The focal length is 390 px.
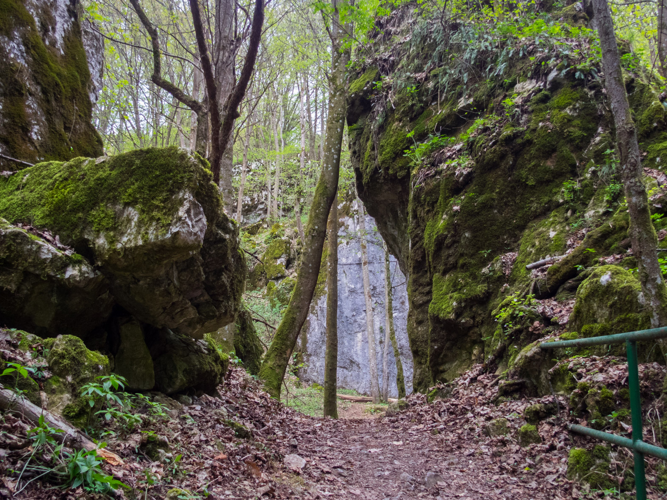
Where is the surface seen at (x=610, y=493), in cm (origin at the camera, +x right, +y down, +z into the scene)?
(203, 178, 294)

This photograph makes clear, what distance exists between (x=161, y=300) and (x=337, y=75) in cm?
767

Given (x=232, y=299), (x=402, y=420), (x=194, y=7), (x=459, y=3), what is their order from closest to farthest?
(x=194, y=7) → (x=232, y=299) → (x=402, y=420) → (x=459, y=3)

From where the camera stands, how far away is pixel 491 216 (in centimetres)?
728

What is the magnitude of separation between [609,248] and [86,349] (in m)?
5.92

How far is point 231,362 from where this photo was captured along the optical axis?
7.34 meters

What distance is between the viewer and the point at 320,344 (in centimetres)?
1943

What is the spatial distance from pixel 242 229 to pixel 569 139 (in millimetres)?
18738

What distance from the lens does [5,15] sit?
444 cm

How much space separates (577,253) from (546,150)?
2323 mm

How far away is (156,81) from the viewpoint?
5.04 meters

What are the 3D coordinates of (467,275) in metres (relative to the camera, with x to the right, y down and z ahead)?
(2.45, 0.47, 7.29)

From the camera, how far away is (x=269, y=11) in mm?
10603

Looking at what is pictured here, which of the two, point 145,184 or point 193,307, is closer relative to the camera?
point 145,184

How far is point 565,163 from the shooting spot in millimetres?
6601

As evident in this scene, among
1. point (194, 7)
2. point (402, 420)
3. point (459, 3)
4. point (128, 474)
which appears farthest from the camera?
point (459, 3)

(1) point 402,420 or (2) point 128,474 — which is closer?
(2) point 128,474

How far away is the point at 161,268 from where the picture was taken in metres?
3.55

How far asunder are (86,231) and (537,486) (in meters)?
4.56

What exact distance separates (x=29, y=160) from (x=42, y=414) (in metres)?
3.50

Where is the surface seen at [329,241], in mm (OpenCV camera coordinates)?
(-137, -271, 12638)

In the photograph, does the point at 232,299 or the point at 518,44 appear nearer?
the point at 232,299

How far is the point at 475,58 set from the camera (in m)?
8.68
